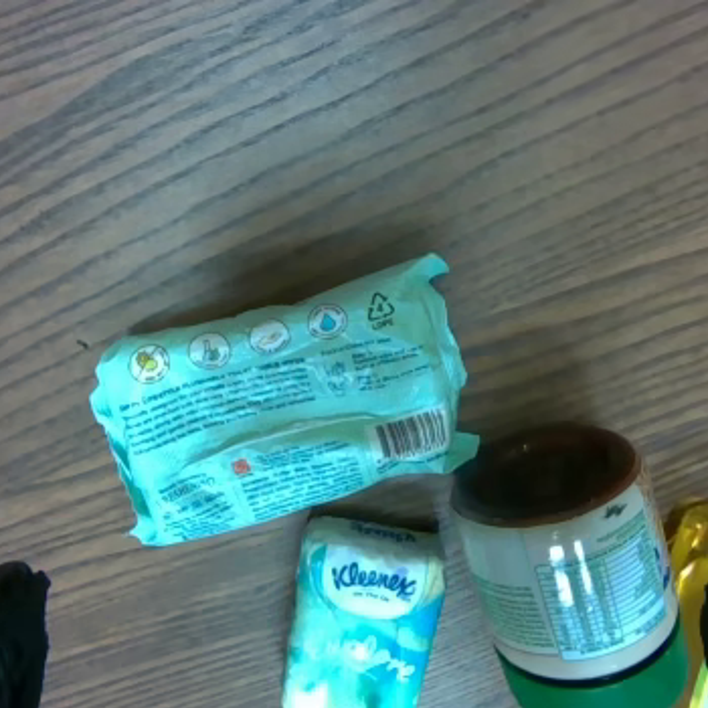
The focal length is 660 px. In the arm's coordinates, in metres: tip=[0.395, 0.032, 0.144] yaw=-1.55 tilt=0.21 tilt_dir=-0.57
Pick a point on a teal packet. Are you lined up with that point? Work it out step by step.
Teal packet: pixel (278, 405)
Going straight down, the gripper lands at: (348, 370)
Offset right in the picture ≈ -0.023 m
Offset up in the picture ≈ -0.012 m
Picture right, in the arm's axes = (cos(yaw), sin(yaw)) = (cos(-1.55), sin(-1.55)) = (0.021, -1.000)
Picture up, in the arm's axes = (-sin(yaw), cos(yaw)) = (1.000, 0.021)
Move = offset right × picture right + offset up × picture up = -0.023 × (0.021, -1.000) + (-0.012) × (1.000, 0.021) = (-0.012, 0.023) m
Target = tip + move = (0.395, 0.032) + (-0.012, 0.023) = (0.383, 0.055) m
Length of the move = √((-0.012)² + 0.023²) = 0.026 m
Lined up (within 0.02 m)? 0.026 ≥ 0.02, so no
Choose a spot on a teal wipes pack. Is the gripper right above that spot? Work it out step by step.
Teal wipes pack: pixel (371, 587)
Going straight down, the gripper lands at: (348, 370)
Offset right in the picture ≈ 0.007 m
Offset up in the picture ≈ -0.078 m
Picture right, in the arm's axes = (cos(yaw), sin(yaw)) = (cos(-1.55), sin(-1.55)) = (0.021, -1.000)
Picture up, in the arm's axes = (-sin(yaw), cos(yaw)) = (1.000, 0.021)
Move = offset right × picture right + offset up × picture up = 0.007 × (0.021, -1.000) + (-0.078) × (1.000, 0.021) = (-0.078, -0.009) m
Target = tip + move = (0.395, 0.032) + (-0.078, -0.009) = (0.317, 0.023) m
Length of the move = √((-0.078)² + (-0.009)²) = 0.079 m
Lined up (within 0.02 m)? 0.079 ≥ 0.02, so no
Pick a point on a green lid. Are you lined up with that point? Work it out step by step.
Green lid: pixel (579, 698)
Going straight down, the gripper lands at: (348, 370)
Offset right in the picture ≈ 0.071 m
Offset up in the picture ≈ -0.099 m
Picture right, in the arm's axes = (cos(yaw), sin(yaw)) = (cos(-1.55), sin(-1.55)) = (0.021, -1.000)
Picture up, in the arm's axes = (-sin(yaw), cos(yaw)) = (1.000, 0.021)
Move = offset right × picture right + offset up × picture up = 0.071 × (0.021, -1.000) + (-0.099) × (1.000, 0.021) = (-0.098, -0.073) m
Target = tip + move = (0.395, 0.032) + (-0.098, -0.073) = (0.297, -0.041) m
Length of the move = √((-0.098)² + (-0.073)²) = 0.122 m
Lined up (within 0.02 m)? 0.122 ≥ 0.02, so no
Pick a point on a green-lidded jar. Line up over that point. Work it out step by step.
Green-lidded jar: pixel (551, 502)
Going straight down, the gripper lands at: (348, 370)
Offset right in the picture ≈ 0.060 m
Offset up in the picture ≈ -0.035 m
Picture right, in the arm's axes = (cos(yaw), sin(yaw)) = (cos(-1.55), sin(-1.55)) = (0.021, -1.000)
Picture up, in the arm's axes = (-sin(yaw), cos(yaw)) = (1.000, 0.021)
Move = offset right × picture right + offset up × picture up = 0.060 × (0.021, -1.000) + (-0.035) × (1.000, 0.021) = (-0.034, -0.061) m
Target = tip + move = (0.395, 0.032) + (-0.034, -0.061) = (0.361, -0.029) m
Length of the move = √((-0.034)² + (-0.061)²) = 0.070 m
Lined up before moving (within 0.02 m)? 0.070 ≥ 0.02, so no
